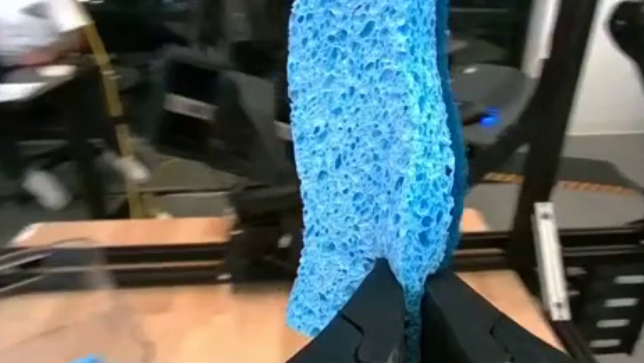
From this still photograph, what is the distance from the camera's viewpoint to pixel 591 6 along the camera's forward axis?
0.463m

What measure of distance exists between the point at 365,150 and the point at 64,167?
98.23 inches

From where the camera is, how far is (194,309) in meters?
0.568

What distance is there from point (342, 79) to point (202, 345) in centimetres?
46.7

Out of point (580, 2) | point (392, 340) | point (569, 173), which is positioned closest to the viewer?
point (392, 340)

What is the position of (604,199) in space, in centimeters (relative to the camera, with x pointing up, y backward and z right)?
(-9.8, -234.2, 156.5)

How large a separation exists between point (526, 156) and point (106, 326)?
1.837 ft

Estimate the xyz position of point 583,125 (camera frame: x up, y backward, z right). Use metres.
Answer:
(0.415, -3.165, 1.934)

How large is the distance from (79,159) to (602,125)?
332.1 cm

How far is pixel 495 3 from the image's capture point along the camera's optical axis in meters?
3.076

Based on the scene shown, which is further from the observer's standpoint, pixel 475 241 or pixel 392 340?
pixel 475 241

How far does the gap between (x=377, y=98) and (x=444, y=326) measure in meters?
0.060

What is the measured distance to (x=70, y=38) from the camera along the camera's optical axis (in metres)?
1.902

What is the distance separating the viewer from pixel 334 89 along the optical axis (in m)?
0.127

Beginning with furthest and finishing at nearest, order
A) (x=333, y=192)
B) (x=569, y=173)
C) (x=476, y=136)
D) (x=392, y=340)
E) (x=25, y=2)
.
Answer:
(x=569, y=173) → (x=25, y=2) → (x=476, y=136) → (x=333, y=192) → (x=392, y=340)

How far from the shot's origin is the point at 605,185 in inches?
98.35

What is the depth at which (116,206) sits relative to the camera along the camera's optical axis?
217.7 cm

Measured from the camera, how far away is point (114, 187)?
225.8cm

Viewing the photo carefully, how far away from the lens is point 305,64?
138 millimetres

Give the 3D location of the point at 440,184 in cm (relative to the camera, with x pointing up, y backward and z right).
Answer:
(-0.1, -9.6, 2.6)

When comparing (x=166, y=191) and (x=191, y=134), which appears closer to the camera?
(x=191, y=134)

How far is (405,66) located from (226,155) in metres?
0.187

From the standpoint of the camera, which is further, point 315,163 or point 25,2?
point 25,2
